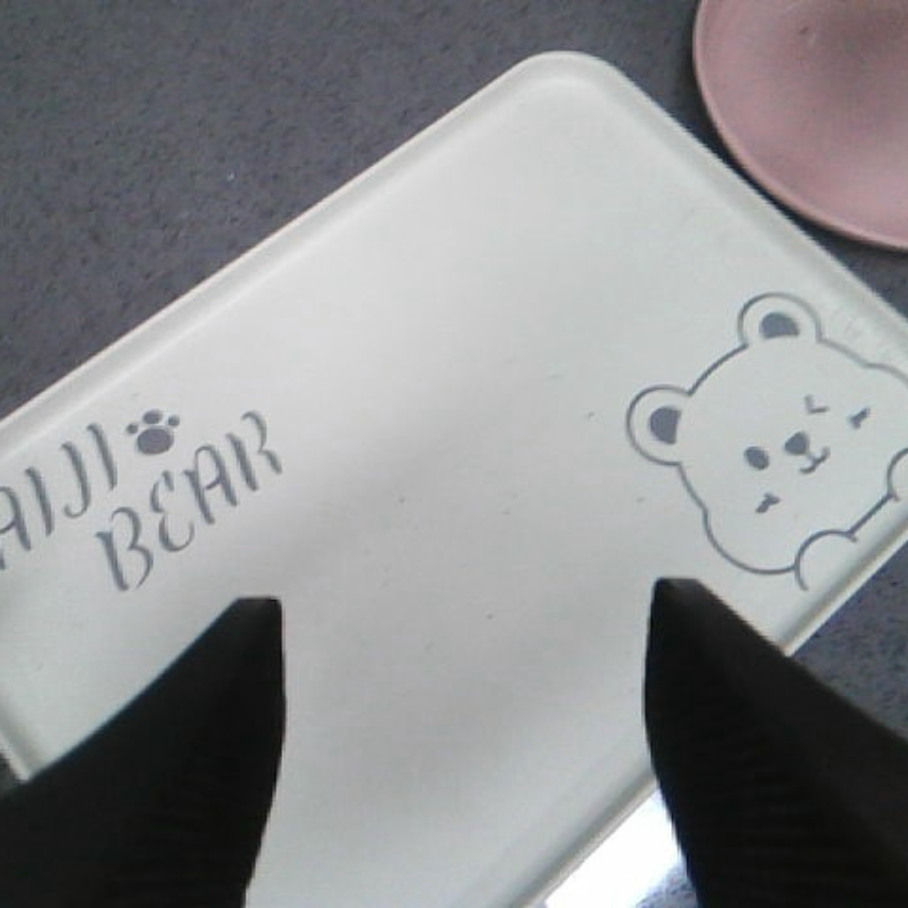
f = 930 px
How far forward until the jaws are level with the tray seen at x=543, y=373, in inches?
10.7 in
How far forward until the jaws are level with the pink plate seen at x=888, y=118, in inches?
14.2 in
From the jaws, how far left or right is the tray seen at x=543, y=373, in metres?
0.040 m right
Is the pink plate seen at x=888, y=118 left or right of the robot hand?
right
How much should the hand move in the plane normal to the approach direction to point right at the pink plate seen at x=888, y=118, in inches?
8.2 in right, 1.5 in up
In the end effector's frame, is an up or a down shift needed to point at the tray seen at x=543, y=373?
down
